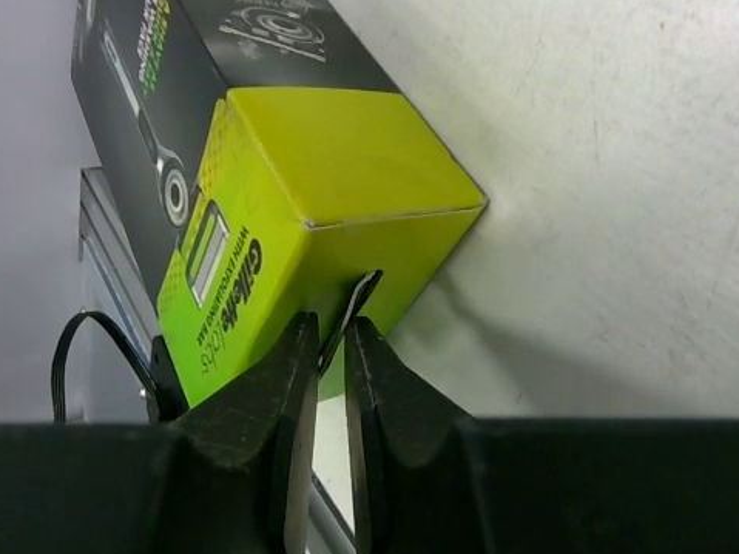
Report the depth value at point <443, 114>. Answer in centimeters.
16.2 centimeters.
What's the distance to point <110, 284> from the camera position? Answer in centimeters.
46.3 centimeters.
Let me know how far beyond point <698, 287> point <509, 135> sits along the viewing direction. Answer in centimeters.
2.9 centimeters.
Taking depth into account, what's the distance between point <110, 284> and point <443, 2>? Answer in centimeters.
38.7 centimeters.
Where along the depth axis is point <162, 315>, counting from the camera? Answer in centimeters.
20.1 centimeters.
